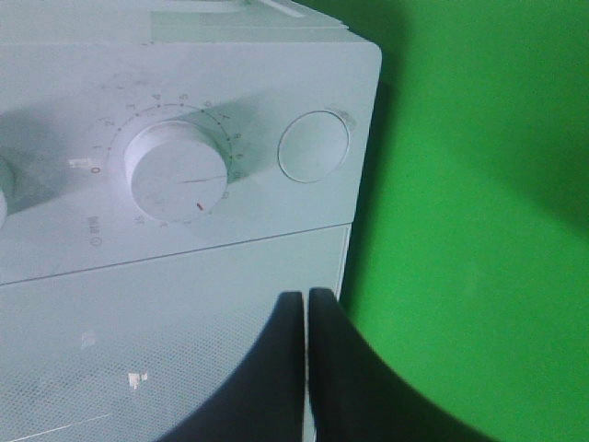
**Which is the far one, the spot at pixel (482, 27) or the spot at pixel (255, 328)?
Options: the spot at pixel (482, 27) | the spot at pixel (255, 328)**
the spot at pixel (255, 328)

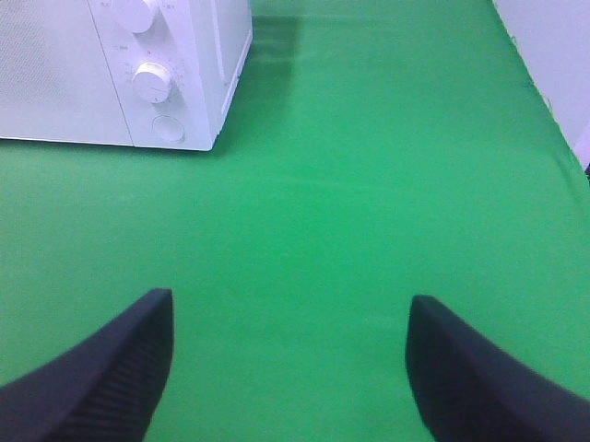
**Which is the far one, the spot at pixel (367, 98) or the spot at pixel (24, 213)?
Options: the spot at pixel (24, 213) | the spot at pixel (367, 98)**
the spot at pixel (367, 98)

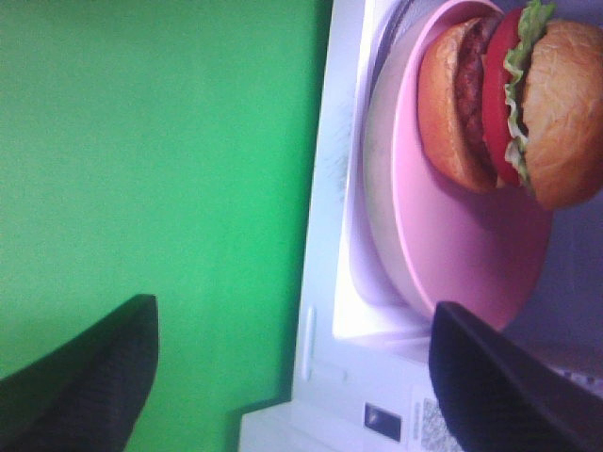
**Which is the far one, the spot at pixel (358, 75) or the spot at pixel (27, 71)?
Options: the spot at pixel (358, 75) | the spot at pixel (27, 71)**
the spot at pixel (358, 75)

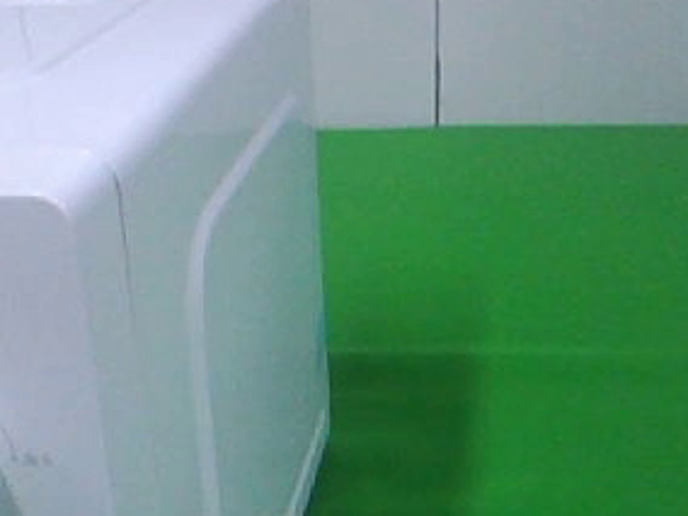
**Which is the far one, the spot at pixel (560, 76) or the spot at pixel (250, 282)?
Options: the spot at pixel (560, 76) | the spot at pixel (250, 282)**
the spot at pixel (560, 76)

